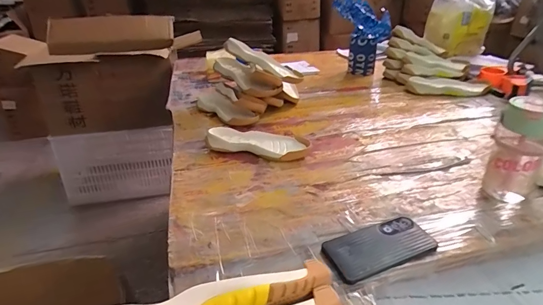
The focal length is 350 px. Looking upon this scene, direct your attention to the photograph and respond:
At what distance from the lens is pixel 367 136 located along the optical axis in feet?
2.966

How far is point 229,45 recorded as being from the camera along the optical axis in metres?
1.035

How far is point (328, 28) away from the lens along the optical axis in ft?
8.505

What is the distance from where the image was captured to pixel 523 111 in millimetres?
602

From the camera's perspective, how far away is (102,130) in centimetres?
175.0

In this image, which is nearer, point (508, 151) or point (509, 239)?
point (509, 239)

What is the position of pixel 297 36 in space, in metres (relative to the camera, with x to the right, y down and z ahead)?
(0.208, -0.945, 2.829)

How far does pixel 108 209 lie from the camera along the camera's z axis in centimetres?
182.2

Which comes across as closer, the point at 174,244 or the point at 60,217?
the point at 174,244

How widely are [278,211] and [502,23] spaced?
8.129 ft

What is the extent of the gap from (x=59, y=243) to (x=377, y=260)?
5.415ft

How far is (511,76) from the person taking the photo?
1.208 metres

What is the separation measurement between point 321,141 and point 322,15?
6.781ft

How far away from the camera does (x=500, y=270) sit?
0.569m

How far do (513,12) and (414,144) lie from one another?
7.006ft

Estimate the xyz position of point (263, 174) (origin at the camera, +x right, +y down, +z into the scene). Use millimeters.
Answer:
(-17, 47, 742)

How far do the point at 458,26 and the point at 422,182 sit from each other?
3.558ft

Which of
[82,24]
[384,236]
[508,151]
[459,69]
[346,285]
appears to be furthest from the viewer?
[82,24]

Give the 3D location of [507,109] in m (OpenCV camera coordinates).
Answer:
(0.419, -0.076, 0.617)

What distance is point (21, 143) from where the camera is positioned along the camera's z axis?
7.925ft

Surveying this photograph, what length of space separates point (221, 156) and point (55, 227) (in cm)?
137.1

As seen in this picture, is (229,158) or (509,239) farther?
(229,158)

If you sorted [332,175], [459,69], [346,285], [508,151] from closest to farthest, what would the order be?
[346,285] → [508,151] → [332,175] → [459,69]
